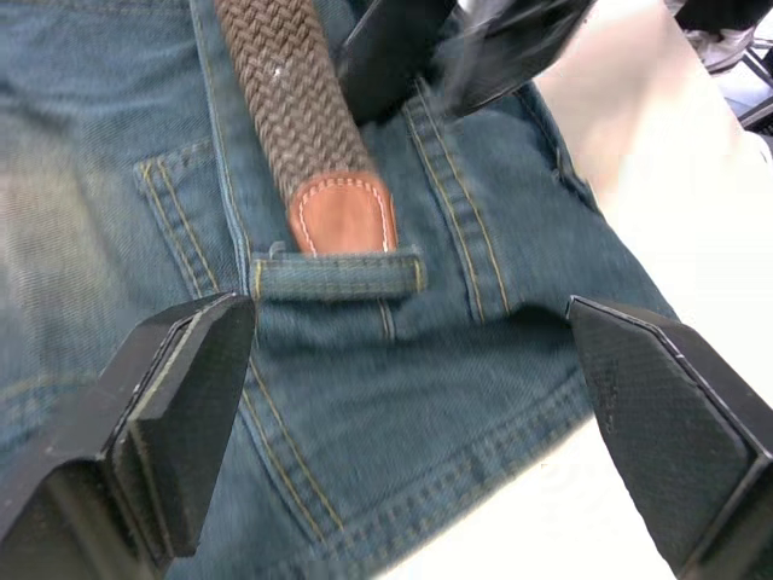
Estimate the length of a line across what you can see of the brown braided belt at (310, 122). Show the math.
Real span ≈ 3.2 cm
Endpoints: (261, 140), (348, 109)
Apparent span = √((348 − 261)² + (140 − 109)²) = 92 px
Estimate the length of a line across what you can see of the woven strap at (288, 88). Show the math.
Real span ≈ 3.2 cm
Endpoints: (247, 104), (334, 72)
Apparent span = √((334 − 247)² + (104 − 72)²) = 93 px
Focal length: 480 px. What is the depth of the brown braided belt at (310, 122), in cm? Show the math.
Distance from the camera = focal length × real span ÷ apparent span = 480 × 3.2 ÷ 92 = 16.7 cm
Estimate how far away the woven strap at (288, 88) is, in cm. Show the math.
Distance from the camera = focal length × real span ÷ apparent span = 480 × 3.2 ÷ 93 = 16.5 cm
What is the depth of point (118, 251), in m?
0.17
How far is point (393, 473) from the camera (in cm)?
13.3
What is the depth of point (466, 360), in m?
0.15
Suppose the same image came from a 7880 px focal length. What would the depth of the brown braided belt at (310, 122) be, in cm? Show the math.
Distance from the camera = focal length × real span ÷ apparent span = 7880 × 3.2 ÷ 92 = 274.1 cm
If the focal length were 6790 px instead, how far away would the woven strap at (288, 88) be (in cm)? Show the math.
Distance from the camera = focal length × real span ÷ apparent span = 6790 × 3.2 ÷ 93 = 233.6 cm
